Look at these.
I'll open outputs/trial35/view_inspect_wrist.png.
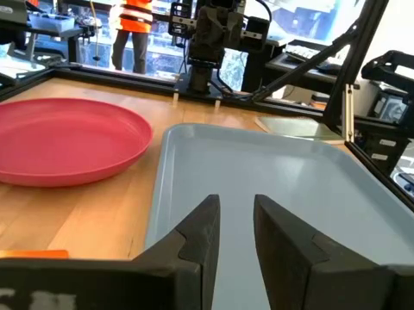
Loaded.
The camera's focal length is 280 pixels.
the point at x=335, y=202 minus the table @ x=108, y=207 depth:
9.0 cm
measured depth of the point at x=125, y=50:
308.9 cm
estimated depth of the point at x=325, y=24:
293.2 cm
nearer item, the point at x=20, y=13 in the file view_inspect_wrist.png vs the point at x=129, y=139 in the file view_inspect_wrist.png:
the point at x=129, y=139 in the file view_inspect_wrist.png
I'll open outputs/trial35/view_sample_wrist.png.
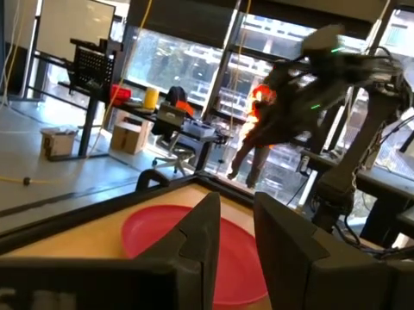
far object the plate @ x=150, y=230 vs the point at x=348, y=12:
the point at x=348, y=12
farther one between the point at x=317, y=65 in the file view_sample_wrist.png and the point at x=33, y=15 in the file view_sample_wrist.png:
the point at x=33, y=15 in the file view_sample_wrist.png
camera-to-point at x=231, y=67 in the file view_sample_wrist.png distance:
331.8 cm
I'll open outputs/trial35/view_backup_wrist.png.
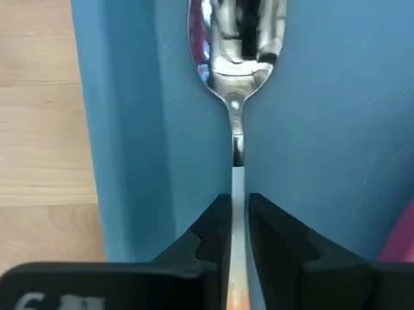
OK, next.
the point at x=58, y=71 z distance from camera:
10.5 cm
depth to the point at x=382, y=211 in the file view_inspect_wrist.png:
40.8 cm
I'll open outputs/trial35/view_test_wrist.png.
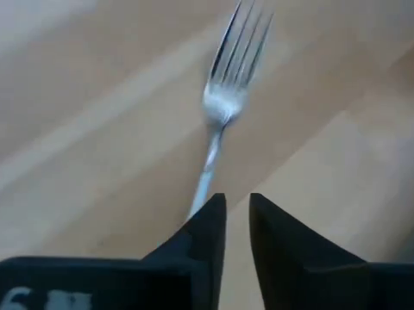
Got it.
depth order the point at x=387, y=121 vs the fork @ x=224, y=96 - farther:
the point at x=387, y=121
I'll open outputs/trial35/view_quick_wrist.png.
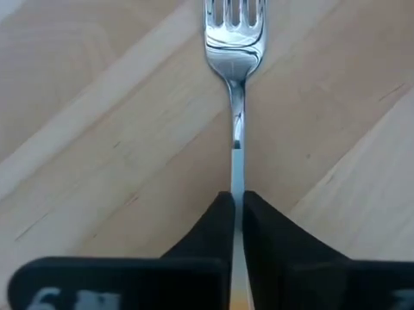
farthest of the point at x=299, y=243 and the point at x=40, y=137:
the point at x=40, y=137
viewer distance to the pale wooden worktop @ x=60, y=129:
9.6 cm
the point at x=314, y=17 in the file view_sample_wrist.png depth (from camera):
286.6 cm
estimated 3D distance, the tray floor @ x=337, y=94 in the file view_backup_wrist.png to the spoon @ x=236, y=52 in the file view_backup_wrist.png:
4.2 cm
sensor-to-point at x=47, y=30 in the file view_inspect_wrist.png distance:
185.2 cm
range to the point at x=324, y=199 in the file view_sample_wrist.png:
68.6 cm
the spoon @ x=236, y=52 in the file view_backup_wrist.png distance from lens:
9.4 cm
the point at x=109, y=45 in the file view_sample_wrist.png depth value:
217.7 cm
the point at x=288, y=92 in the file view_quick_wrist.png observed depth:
9.7 cm
